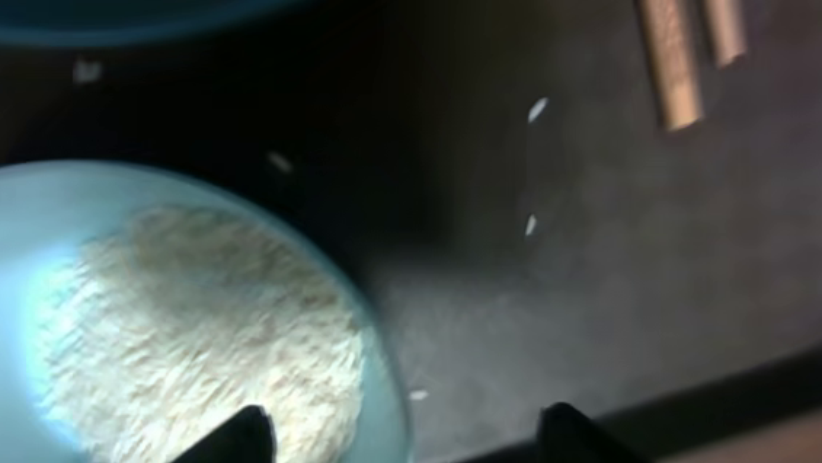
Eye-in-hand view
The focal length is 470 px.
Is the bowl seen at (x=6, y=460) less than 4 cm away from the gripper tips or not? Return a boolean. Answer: false
